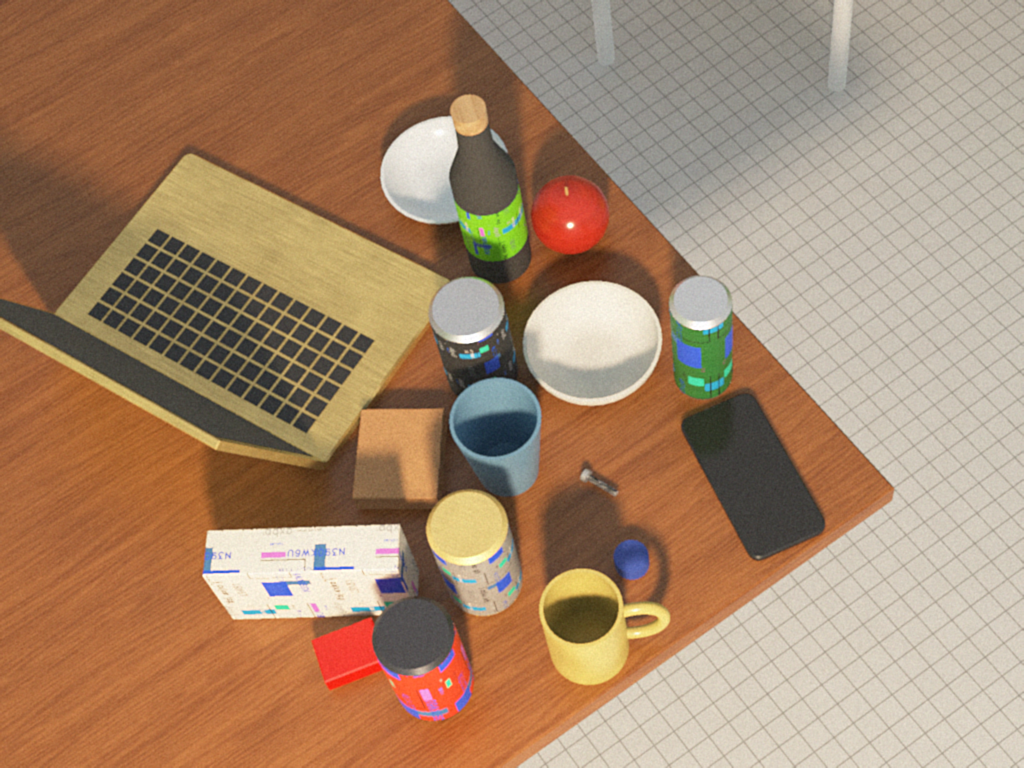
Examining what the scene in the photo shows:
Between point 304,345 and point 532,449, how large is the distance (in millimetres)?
278

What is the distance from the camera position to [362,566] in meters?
1.41

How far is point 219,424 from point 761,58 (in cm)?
162.8

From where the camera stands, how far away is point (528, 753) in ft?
4.71

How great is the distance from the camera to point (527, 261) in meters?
1.64

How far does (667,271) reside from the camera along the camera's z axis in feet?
5.33

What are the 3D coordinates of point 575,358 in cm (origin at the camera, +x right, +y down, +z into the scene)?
(5.8, -2.3, 158.8)

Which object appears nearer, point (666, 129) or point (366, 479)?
point (366, 479)

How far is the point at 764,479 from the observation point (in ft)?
4.94

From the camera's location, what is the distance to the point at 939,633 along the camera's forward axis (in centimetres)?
234.0

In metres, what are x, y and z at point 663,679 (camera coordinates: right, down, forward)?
(0.206, 0.402, 2.353)

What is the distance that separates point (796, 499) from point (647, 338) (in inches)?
8.02

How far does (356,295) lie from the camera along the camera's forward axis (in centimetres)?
163.8

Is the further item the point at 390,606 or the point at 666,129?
the point at 666,129

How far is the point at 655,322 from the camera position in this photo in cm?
155.6

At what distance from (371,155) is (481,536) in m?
0.51

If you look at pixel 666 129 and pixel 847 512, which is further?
pixel 666 129

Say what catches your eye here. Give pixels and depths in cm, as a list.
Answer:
- bolt (597, 482): 152.1 cm
